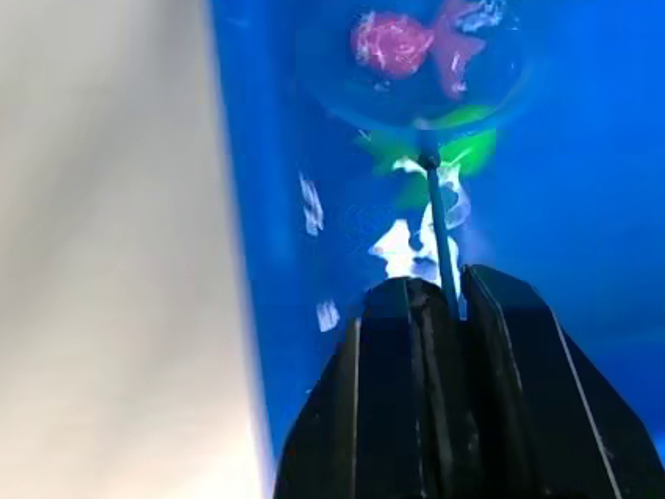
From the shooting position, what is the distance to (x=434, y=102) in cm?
16.7

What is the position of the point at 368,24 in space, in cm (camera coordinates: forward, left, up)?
(16.3, -1.0, 6.1)

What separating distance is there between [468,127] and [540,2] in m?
0.045

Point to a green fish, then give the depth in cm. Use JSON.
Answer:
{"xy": [473, 149], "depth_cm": 17.0}

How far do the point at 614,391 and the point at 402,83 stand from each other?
0.119 m

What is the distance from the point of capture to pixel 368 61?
164 mm

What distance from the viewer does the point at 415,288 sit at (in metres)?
0.087

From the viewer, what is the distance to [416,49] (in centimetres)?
16.1

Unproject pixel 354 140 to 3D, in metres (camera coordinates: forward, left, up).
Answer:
(0.166, -0.006, 0.030)

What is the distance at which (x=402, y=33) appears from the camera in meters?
0.161

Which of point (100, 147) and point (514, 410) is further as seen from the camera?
point (100, 147)

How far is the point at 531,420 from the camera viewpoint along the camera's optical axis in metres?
0.060

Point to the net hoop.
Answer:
(420, 60)

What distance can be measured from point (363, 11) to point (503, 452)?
13.5 cm

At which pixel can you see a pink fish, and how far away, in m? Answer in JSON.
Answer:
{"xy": [393, 41], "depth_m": 0.162}

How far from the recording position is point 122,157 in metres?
0.178

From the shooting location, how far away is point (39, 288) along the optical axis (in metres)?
0.181

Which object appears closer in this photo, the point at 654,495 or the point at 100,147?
the point at 654,495

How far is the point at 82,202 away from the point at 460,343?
13.7 cm
